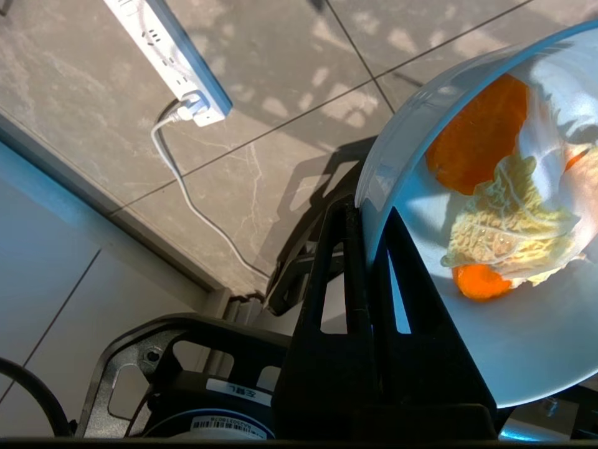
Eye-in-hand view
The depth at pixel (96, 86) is 0.660 metres.
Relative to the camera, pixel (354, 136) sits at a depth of 0.623 metres.
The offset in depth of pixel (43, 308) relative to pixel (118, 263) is -0.141 metres.
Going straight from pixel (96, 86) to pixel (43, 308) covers 0.387 metres.
